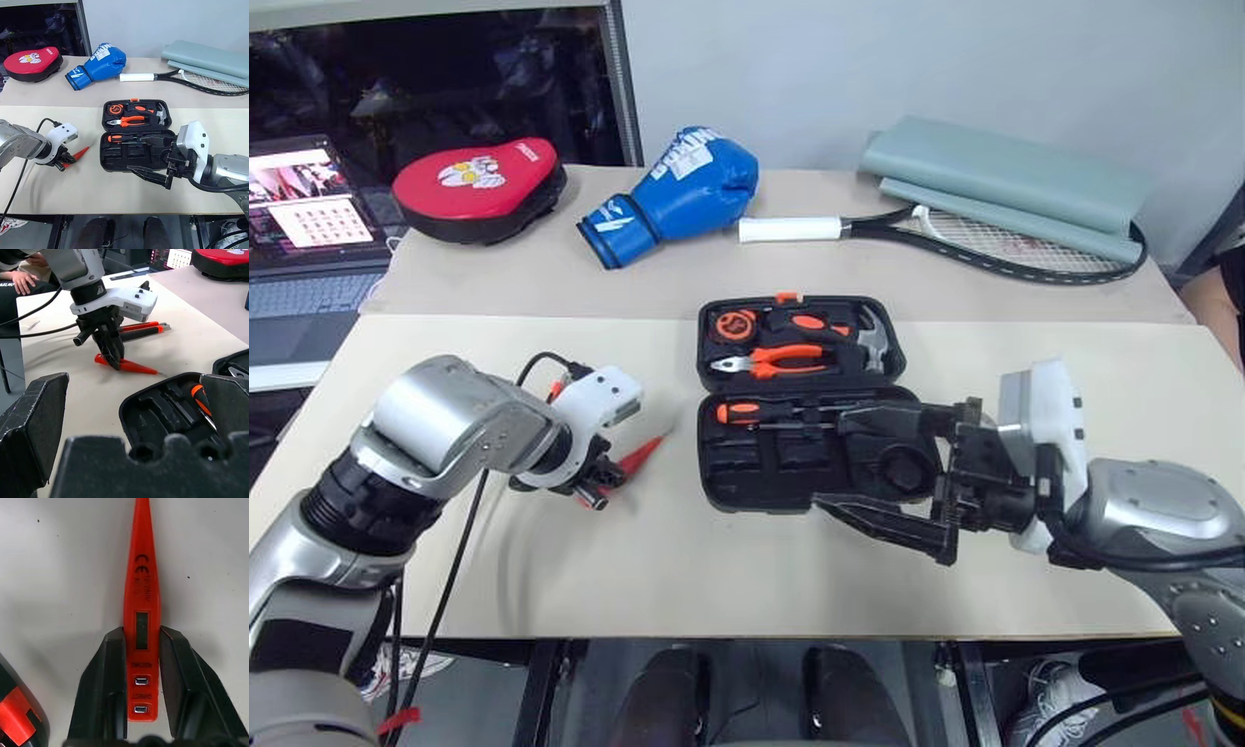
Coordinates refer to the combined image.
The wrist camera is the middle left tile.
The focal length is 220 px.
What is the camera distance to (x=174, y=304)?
1.685 feet

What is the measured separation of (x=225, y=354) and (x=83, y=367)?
0.782ft

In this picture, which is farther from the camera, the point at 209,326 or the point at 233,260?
the point at 233,260

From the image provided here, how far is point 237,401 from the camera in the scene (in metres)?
0.074

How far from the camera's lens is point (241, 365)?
0.312 m

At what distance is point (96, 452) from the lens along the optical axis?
0.048 meters

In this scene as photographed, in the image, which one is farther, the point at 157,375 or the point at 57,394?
the point at 157,375

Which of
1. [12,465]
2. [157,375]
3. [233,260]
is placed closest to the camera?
[12,465]

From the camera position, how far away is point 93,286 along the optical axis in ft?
0.911

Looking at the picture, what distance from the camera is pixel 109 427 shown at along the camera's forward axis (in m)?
0.272

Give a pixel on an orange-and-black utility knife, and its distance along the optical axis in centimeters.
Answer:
(140, 329), 41.6 centimeters

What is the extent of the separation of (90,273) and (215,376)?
0.730 feet

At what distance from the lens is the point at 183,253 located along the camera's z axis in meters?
0.915

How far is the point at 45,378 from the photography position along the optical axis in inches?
3.15

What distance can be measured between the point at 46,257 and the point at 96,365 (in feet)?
0.550

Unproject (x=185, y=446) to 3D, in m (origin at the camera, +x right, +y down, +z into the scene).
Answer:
(0.014, 0.017, 0.049)

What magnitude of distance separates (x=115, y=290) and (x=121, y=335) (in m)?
0.125

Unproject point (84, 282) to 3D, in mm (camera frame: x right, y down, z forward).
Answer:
(-49, -113, 269)
